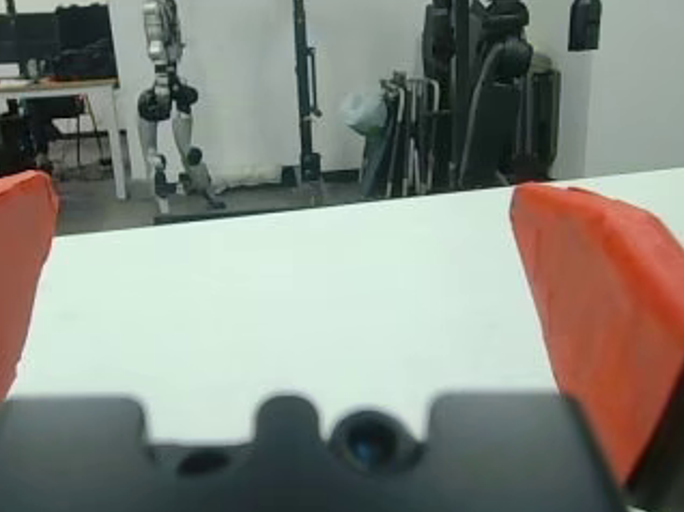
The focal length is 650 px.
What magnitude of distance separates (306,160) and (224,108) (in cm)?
56.4

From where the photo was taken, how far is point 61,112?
4.077 m

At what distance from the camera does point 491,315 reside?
0.449m

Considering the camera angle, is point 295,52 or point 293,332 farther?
point 295,52

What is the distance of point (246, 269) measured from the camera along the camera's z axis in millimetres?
526

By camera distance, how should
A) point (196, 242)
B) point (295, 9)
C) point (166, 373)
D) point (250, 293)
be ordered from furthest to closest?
point (295, 9) → point (196, 242) → point (250, 293) → point (166, 373)

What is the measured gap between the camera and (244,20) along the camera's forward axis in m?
3.408

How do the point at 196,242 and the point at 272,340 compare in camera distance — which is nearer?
the point at 272,340

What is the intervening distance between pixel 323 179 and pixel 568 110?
1368 millimetres

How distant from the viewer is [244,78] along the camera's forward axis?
3508 mm

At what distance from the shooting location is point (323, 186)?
3572mm

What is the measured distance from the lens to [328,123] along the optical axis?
364.3 cm

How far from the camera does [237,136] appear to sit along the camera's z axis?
3607 mm

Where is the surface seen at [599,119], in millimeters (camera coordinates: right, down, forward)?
(1045, -560, 2746)

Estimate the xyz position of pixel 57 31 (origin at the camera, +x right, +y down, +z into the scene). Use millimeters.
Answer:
(-1701, -1346, 3731)

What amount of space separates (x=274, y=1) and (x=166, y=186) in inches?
45.86

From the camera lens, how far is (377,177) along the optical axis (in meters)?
3.339

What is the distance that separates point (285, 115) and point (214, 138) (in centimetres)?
42.5

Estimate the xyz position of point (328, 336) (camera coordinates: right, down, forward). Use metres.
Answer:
(-0.009, 0.051, 0.416)

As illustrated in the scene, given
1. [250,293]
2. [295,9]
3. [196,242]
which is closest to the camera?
[250,293]

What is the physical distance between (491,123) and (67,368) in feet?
6.358

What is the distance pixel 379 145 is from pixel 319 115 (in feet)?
1.570
